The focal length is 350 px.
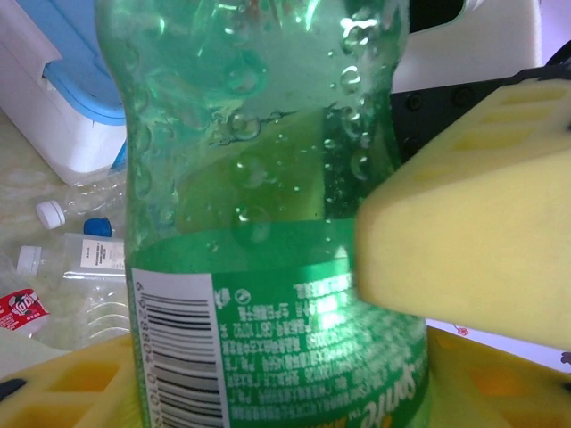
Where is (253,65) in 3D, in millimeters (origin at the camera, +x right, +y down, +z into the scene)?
(-5, -25, 58)

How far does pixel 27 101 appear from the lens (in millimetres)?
401

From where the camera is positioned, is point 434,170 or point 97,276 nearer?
point 434,170

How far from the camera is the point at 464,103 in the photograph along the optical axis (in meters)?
0.110

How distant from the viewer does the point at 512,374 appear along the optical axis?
0.214 ft

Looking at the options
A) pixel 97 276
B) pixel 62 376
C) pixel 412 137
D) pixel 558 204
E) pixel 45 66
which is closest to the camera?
pixel 558 204

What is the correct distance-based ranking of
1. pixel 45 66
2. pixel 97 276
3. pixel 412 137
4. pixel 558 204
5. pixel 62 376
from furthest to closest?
pixel 97 276 → pixel 45 66 → pixel 412 137 → pixel 62 376 → pixel 558 204

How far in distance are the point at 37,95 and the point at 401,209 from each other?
1.508 feet

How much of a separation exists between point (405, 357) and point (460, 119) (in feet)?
0.151

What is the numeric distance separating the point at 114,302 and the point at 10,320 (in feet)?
0.395

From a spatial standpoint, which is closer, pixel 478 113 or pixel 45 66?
pixel 478 113

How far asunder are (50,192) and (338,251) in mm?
497

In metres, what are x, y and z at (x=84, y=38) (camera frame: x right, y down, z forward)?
(-0.213, -0.185, 0.367)

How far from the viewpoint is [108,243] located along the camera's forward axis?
0.396 m

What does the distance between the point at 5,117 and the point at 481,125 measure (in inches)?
22.60

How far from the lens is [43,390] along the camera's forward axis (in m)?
0.061

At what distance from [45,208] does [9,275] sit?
0.082m

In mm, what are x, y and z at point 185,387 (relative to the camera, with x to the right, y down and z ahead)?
(-16, 28, 57)

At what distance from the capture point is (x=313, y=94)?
60mm

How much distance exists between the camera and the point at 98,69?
1.171 feet

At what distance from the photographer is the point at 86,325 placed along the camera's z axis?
0.389 m

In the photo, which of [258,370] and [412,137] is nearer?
[258,370]

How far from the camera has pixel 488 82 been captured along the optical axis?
0.343ft
